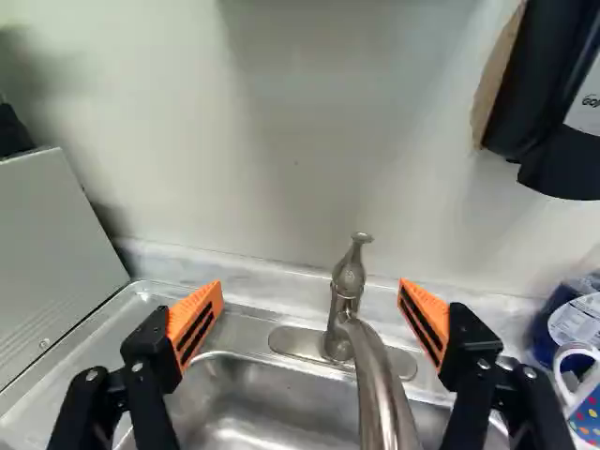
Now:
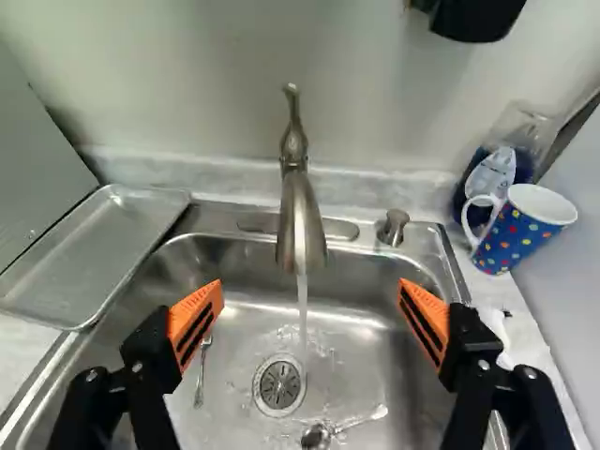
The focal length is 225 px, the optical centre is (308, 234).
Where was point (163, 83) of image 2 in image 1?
[215, 195]
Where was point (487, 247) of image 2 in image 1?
[593, 413]
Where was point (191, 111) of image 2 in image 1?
[238, 219]
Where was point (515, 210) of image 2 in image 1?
out of view
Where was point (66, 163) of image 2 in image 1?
[101, 261]
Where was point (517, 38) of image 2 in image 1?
out of view
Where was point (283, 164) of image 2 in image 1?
[335, 292]
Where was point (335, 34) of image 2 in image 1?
[397, 167]
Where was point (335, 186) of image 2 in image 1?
[383, 303]
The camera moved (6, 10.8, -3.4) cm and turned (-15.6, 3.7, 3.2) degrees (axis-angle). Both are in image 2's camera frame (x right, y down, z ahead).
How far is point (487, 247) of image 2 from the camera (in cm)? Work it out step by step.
Same point in image 1: (593, 413)
Lens distortion: too large to triangulate
Depth by eye: about 37.5 cm
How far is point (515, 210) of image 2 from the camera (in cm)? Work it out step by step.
Same point in image 1: out of view, so can't triangulate
Depth by eye: about 31.4 cm
